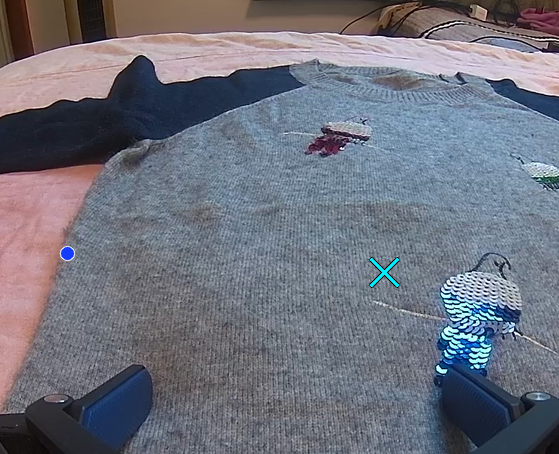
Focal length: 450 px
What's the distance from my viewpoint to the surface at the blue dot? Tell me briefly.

The surface at the blue dot sits about 7.6 in away.

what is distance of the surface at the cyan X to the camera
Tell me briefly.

Around 7.2 in.

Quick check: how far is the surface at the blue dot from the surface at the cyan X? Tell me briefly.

Best guess: 5.6 in.

